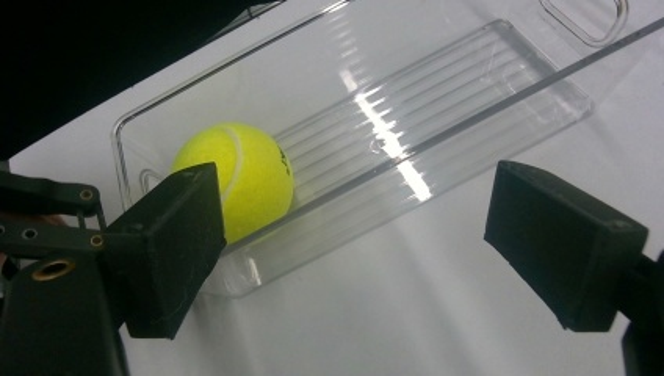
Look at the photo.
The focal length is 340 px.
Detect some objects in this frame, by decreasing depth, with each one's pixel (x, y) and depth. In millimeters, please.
1. clear plastic bin: [378, 108], 238 mm
2. yellow tennis ball: [256, 182], 170 mm

